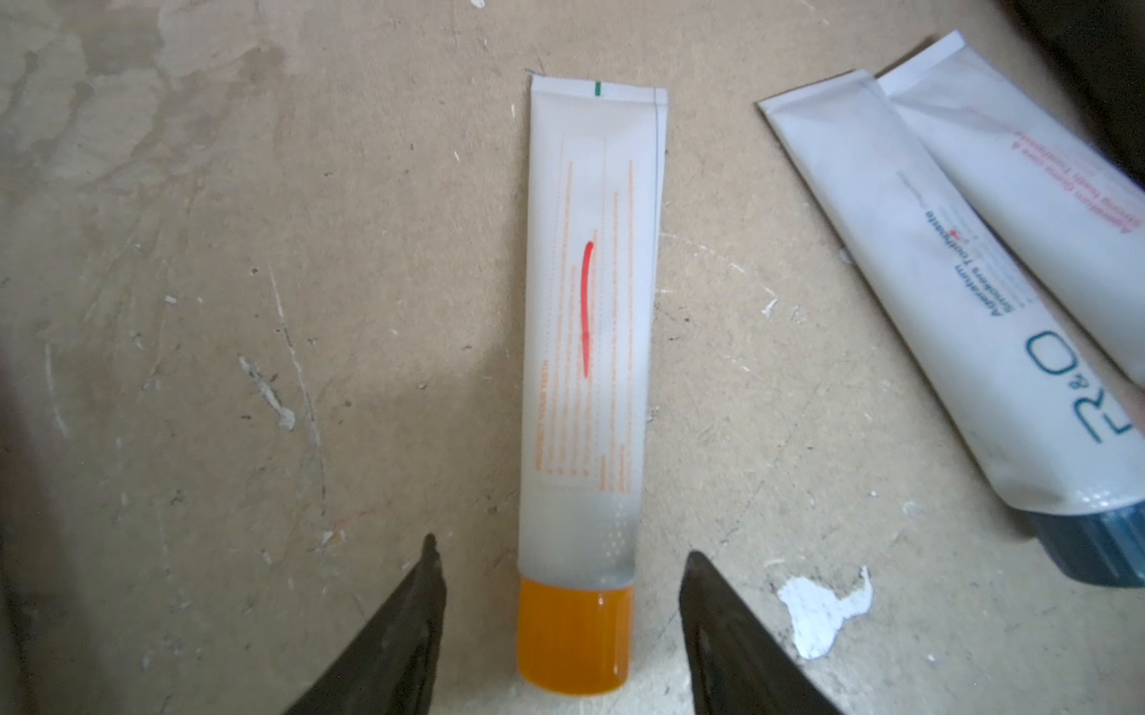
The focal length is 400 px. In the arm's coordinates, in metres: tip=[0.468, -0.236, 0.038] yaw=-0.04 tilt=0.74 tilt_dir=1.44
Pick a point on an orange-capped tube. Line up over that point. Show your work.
Orange-capped tube: pixel (589, 340)
Spot straight below the gripper: (569, 578)
Offset right in the picture ≈ 0.005 m
Offset up in the picture ≈ 0.054 m
Picture right, in the arm's axes = (cos(yaw), sin(yaw)) = (cos(-0.04), sin(-0.04)) = (0.999, -0.040)
Picture up, in the arm's axes = (-sin(yaw), cos(yaw)) = (0.040, 0.999)
Move = offset right × picture right + offset up × picture up = 0.005 × (0.999, -0.040) + 0.054 × (0.040, 0.999) = (0.007, 0.054) m
New position = tip + move = (0.468, -0.236) + (0.007, 0.054) = (0.475, -0.182) m
Distance to move = √(0.007² + 0.054²) = 0.054 m
Lined up before the move (within 0.02 m)? 0.054 ≥ 0.02, so no
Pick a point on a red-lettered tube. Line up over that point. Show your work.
Red-lettered tube: pixel (1029, 185)
Spot straight below the gripper: (569, 578)
Offset right in the picture ≈ 0.162 m
Offset up in the picture ≈ 0.113 m
Picture right, in the arm's axes = (cos(yaw), sin(yaw)) = (cos(-0.04), sin(-0.04)) = (0.999, -0.040)
Picture up, in the arm's axes = (-sin(yaw), cos(yaw)) = (0.040, 0.999)
Move = offset right × picture right + offset up × picture up = 0.162 × (0.999, -0.040) + 0.113 × (0.040, 0.999) = (0.166, 0.106) m
New position = tip + move = (0.468, -0.236) + (0.166, 0.106) = (0.634, -0.130) m
Distance to move = √(0.166² + 0.106²) = 0.197 m
Lined up before the move (within 0.02 m)? 0.197 ≥ 0.02, so no
